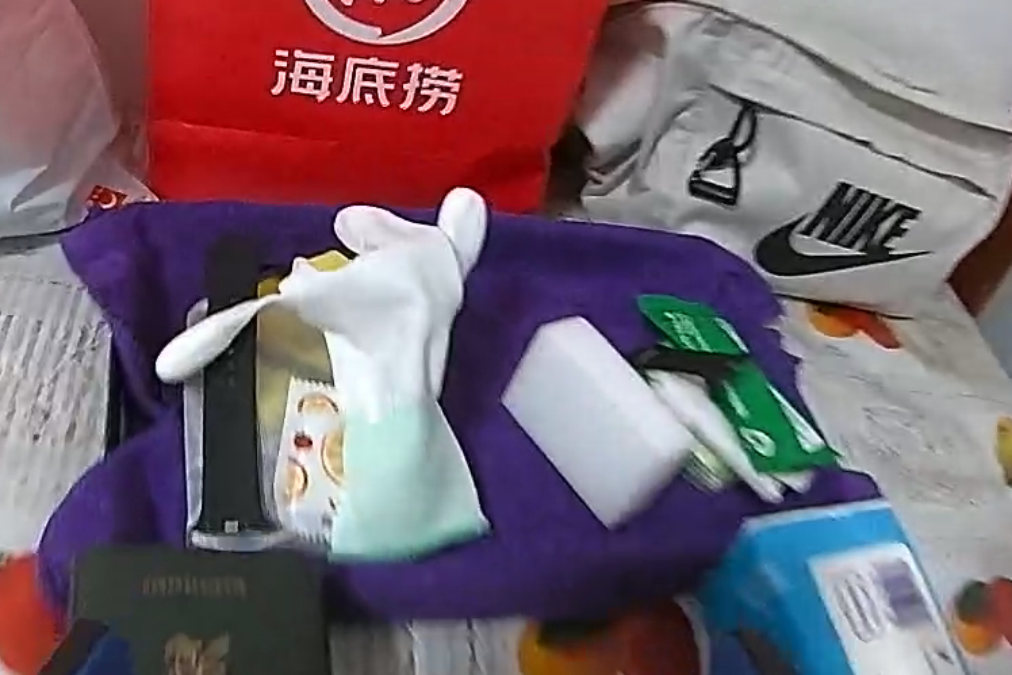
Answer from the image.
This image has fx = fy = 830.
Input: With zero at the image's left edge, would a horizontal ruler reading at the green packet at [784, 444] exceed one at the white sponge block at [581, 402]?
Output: Yes.
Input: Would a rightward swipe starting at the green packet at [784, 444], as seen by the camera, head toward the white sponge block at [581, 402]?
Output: No.
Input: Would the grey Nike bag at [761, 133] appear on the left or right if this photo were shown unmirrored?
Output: Right.
